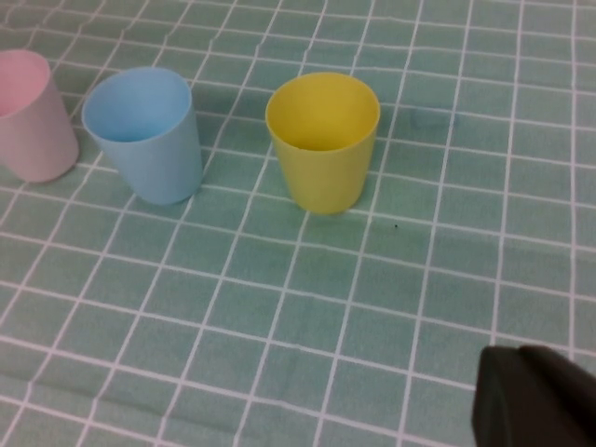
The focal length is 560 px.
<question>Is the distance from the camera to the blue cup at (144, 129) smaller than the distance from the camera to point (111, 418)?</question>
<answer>No</answer>
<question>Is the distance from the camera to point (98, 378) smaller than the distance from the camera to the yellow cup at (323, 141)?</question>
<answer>Yes</answer>
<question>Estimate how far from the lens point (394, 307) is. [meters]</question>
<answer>0.391 m</answer>
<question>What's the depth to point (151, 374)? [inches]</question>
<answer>14.8 in</answer>
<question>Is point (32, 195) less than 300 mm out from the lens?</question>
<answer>No</answer>
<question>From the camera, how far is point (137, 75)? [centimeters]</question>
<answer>42.2 cm</answer>
